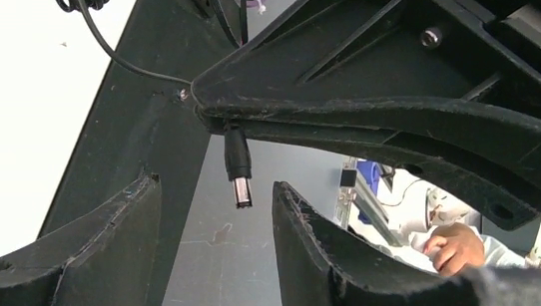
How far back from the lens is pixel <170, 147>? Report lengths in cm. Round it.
Close to 36 centimetres.
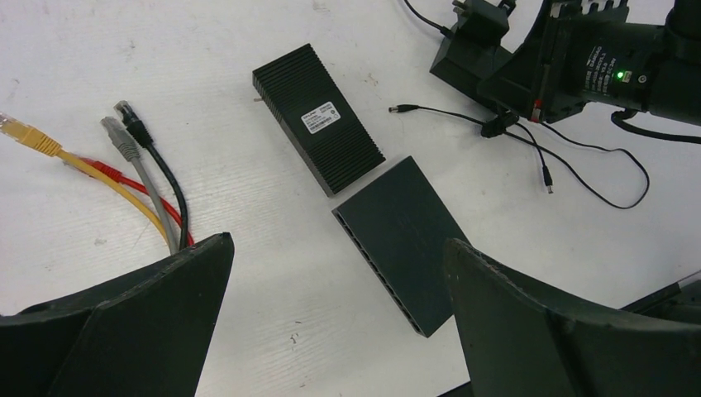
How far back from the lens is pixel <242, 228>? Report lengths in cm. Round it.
Close to 34 centimetres.
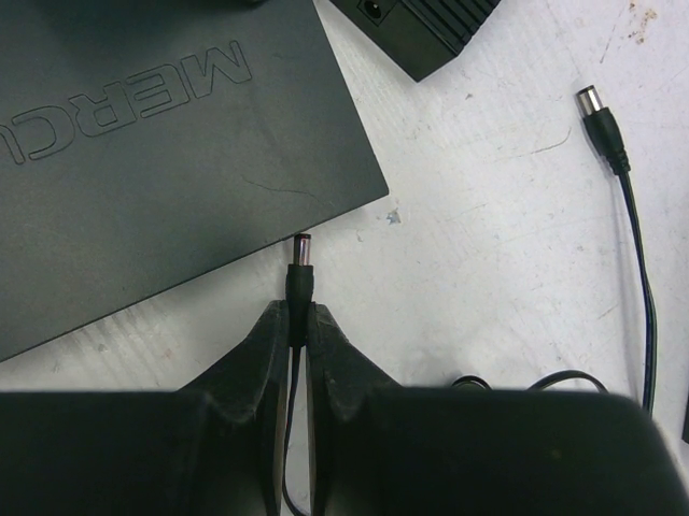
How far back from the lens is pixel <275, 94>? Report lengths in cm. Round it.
Close to 13 centimetres.
